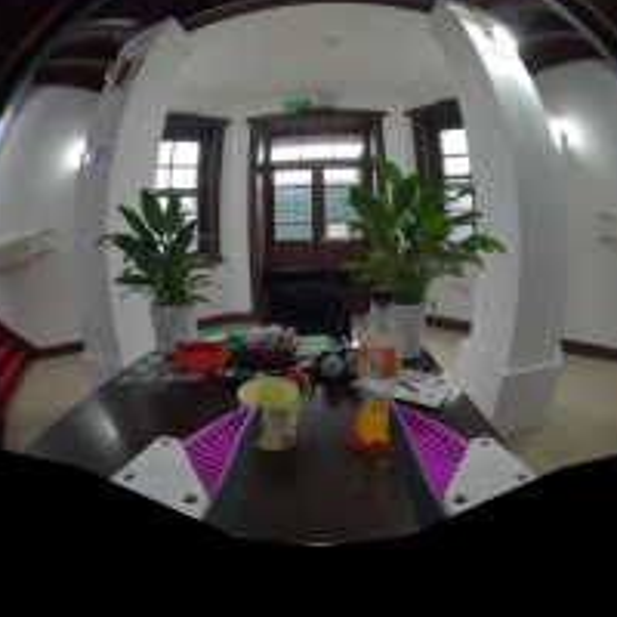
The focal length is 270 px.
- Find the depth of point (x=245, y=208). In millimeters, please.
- roughly 3596 millimeters
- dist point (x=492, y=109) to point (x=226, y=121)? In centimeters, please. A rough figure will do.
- roughly 374 centimeters
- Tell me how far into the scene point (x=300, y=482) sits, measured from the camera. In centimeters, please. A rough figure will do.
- roughly 32 centimeters
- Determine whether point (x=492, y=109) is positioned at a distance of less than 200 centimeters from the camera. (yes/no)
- yes
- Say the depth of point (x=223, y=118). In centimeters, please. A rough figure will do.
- roughly 312 centimeters
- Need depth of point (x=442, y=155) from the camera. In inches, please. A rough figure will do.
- roughly 113 inches
